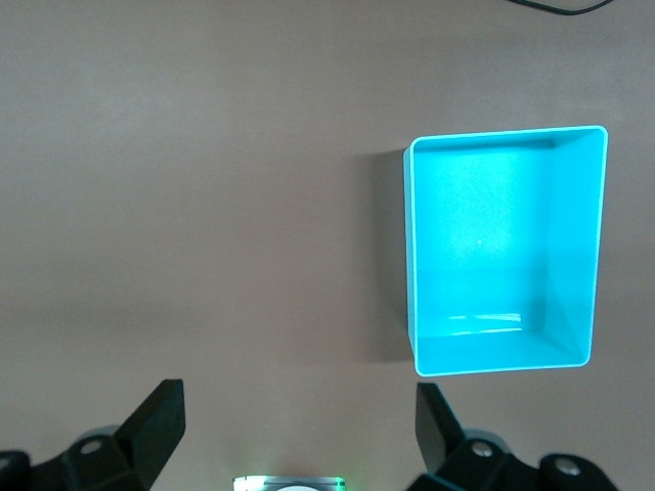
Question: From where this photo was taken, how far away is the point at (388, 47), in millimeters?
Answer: 547 millimeters.

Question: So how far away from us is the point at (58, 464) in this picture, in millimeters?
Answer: 102 millimeters.

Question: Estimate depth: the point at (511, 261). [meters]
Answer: 0.615 meters.

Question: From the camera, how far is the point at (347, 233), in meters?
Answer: 0.605 meters.

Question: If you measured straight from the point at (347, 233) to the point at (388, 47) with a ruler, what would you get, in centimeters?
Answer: 26.9 centimeters.

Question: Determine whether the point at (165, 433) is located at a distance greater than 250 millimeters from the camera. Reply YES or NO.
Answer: NO.

